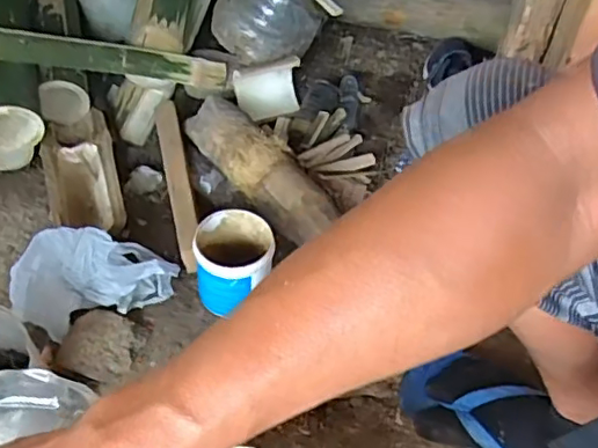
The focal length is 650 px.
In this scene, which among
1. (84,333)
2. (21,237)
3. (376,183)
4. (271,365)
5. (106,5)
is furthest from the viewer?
(106,5)

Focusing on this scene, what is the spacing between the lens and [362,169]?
3.295 feet

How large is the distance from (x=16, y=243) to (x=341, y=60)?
661mm

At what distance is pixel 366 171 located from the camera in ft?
3.305

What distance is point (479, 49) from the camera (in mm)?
1186

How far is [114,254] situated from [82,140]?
0.967ft

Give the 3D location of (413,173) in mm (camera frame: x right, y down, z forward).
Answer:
(51, -23, 292)

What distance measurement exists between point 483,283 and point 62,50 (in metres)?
0.823

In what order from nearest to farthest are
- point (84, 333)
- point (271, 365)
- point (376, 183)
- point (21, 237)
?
point (271, 365)
point (84, 333)
point (21, 237)
point (376, 183)

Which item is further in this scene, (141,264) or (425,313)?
(141,264)

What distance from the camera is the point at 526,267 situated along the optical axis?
277 millimetres

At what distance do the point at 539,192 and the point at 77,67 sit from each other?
833 mm

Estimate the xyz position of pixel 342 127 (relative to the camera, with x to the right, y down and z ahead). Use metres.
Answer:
(0.071, -0.158, 1.064)

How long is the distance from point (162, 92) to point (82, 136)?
0.555ft

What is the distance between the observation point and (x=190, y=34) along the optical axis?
3.679ft

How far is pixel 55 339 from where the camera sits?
803mm

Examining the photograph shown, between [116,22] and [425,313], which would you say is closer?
[425,313]

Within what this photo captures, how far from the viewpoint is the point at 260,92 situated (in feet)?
3.521

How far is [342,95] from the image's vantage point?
3.579 feet

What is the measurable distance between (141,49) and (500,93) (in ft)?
2.349

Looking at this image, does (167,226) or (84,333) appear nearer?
(84,333)

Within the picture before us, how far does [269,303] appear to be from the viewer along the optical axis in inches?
10.89

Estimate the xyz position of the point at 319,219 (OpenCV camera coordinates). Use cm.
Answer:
(2.7, -0.6, 85.4)
